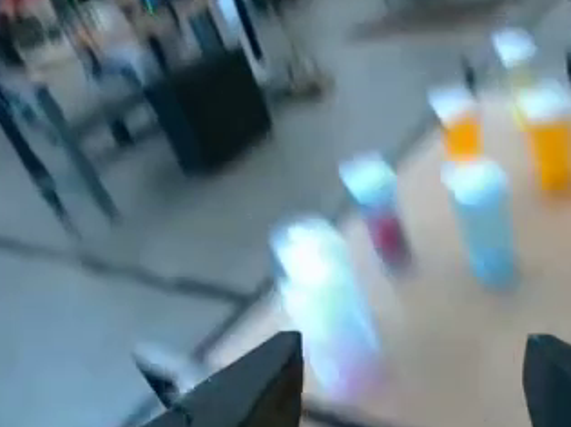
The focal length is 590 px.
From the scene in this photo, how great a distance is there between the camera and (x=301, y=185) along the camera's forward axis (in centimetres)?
299.5

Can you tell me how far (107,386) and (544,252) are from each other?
202.1cm

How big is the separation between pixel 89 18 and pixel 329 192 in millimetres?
1790

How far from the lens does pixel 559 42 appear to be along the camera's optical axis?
3.328m

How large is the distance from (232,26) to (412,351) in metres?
4.716

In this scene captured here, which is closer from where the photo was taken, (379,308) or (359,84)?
(379,308)

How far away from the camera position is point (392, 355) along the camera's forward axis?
28.7cm

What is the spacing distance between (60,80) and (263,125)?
111.5cm

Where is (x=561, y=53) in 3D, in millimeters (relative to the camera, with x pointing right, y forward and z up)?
(1541, 3172, 905)

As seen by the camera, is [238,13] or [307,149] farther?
[238,13]

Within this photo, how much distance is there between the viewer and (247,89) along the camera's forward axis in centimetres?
356.5

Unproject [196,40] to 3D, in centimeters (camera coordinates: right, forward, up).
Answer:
(-58.3, 422.0, 116.9)

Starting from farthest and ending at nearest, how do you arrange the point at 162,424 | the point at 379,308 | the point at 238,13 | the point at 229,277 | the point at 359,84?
1. the point at 238,13
2. the point at 359,84
3. the point at 229,277
4. the point at 379,308
5. the point at 162,424

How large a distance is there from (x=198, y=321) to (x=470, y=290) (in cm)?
202.5

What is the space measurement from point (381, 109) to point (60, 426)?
2.409 m

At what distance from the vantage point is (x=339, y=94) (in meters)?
4.025

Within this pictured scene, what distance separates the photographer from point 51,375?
2283mm

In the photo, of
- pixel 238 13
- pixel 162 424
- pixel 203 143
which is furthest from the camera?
pixel 238 13

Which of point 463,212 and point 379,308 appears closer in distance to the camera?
point 463,212

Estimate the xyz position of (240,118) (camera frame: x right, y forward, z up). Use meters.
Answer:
(-0.249, 3.546, 0.548)

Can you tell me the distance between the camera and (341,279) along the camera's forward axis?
256mm

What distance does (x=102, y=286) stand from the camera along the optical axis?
2781 mm

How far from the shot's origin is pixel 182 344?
7.101 feet
